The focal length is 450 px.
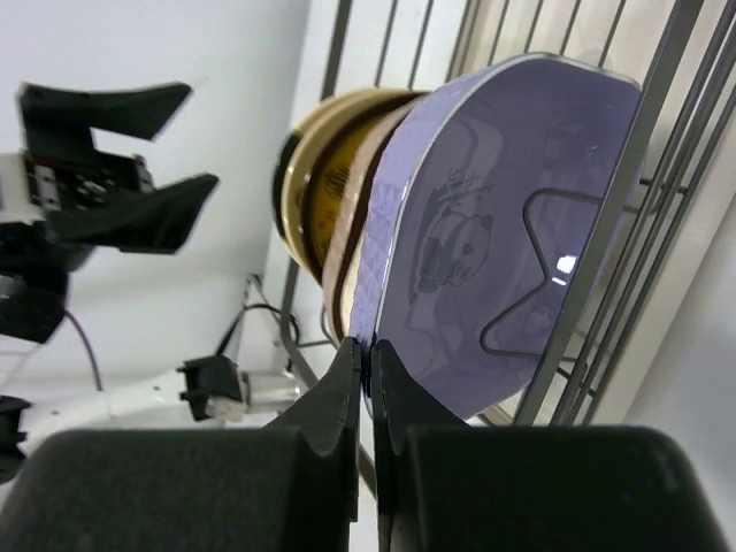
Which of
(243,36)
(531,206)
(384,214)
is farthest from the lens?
(243,36)

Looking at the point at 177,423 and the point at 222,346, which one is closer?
the point at 177,423

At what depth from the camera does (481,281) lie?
0.20m

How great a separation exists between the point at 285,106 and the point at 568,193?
78.8 cm

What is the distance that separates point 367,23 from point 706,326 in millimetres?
523

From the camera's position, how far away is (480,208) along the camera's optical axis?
184 millimetres

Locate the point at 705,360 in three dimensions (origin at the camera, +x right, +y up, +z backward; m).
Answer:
(0.173, -0.041, -0.235)

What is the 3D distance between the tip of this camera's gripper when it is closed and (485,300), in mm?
75

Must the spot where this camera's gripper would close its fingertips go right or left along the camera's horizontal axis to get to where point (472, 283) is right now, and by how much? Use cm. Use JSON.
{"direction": "right", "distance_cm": 4.4}

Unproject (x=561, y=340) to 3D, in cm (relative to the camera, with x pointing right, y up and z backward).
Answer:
(6.8, -2.2, -16.4)

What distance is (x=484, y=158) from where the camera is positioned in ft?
0.57

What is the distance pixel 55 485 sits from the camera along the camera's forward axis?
31 mm

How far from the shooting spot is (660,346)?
25.0 centimetres

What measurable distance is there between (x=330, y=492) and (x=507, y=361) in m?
0.17

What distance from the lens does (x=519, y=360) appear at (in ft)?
0.69

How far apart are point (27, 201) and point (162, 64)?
53.0cm

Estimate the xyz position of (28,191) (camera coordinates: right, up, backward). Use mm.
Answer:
(-263, 68, -338)

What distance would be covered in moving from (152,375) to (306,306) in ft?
1.67

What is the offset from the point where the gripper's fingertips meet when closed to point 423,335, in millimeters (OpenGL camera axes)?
(22, -1, -39)

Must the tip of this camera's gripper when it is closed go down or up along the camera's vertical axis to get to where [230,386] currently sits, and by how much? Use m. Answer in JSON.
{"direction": "down", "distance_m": 0.128}

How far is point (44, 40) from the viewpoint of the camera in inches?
26.61

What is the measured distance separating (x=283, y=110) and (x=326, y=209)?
672mm

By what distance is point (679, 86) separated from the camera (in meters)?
0.23

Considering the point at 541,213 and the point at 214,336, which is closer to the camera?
the point at 541,213

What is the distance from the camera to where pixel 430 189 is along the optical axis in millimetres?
167

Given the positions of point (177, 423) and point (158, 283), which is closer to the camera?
point (177, 423)

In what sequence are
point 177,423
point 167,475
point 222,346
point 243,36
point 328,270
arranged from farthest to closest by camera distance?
1. point 243,36
2. point 222,346
3. point 177,423
4. point 328,270
5. point 167,475
